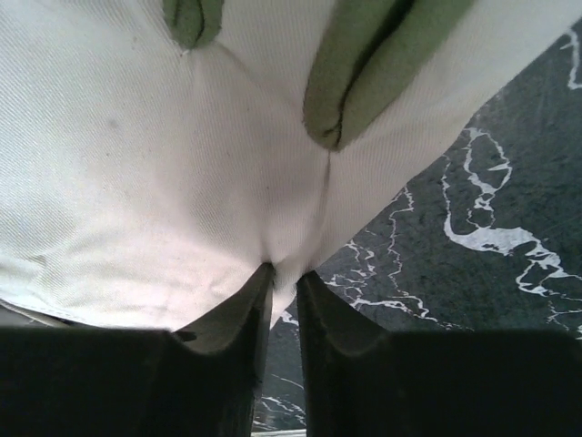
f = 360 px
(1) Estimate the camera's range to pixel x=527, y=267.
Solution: approximately 13.8 centimetres
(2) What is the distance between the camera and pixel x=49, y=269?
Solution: approximately 14.4 centimetres
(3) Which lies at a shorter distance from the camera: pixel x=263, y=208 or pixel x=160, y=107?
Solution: pixel x=160, y=107
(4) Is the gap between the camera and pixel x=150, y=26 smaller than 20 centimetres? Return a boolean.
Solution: true
